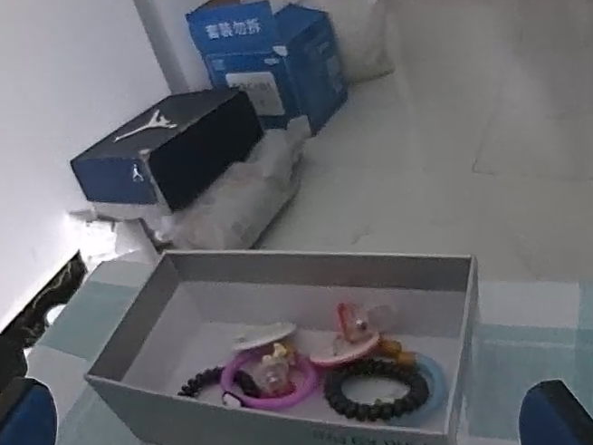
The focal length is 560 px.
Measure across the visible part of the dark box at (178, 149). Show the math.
Physical size ≈ 38.5 cm
Edge pixels: (100, 201), (251, 102)
Size in the image = √((251 − 100)² + (201 − 102)²) = 181 px
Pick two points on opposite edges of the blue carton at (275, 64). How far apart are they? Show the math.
Physical size ≈ 34.7 cm
Edge pixels: (210, 81), (336, 50)
Size in the image = √((336 − 210)² + (81 − 50)²) = 130 px
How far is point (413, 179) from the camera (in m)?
1.173
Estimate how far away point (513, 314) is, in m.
0.293
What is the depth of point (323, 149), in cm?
137.8
